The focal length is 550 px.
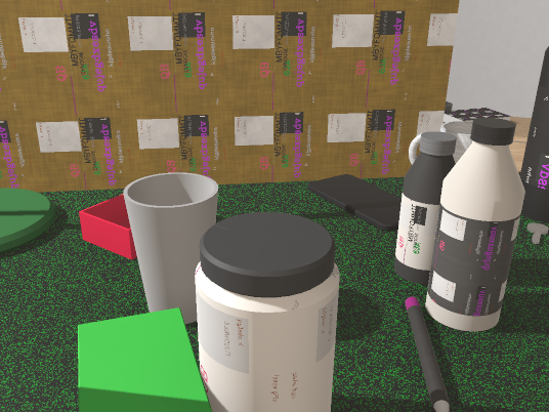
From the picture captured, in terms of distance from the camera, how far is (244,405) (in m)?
0.290

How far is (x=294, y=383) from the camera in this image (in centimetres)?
28.5

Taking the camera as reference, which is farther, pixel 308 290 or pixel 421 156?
pixel 421 156

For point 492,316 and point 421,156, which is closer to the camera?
point 492,316

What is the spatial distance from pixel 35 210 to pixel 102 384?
37.2 cm

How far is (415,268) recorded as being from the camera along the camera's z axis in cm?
51.1

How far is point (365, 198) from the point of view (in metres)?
0.682

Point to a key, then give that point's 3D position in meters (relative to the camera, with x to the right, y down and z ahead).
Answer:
[537,231], at (0.290, 0.028, 0.614)

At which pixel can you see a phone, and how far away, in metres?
(361,200), 0.675 metres

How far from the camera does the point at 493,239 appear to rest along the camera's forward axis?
416 mm

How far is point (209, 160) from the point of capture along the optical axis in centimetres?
109.0

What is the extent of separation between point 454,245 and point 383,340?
0.305 ft

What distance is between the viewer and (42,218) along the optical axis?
1.953 feet

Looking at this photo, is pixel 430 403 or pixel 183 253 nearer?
pixel 430 403

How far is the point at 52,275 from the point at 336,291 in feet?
1.109

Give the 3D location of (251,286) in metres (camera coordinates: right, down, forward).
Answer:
(-0.011, 0.039, 0.263)

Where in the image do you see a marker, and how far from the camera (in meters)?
(428, 361), 0.398 meters

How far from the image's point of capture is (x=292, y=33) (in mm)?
1015

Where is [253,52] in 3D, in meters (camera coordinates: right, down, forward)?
(-0.039, -0.286, 1.019)

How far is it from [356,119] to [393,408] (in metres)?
0.797

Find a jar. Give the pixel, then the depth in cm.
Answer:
(267,329), 26.8 cm
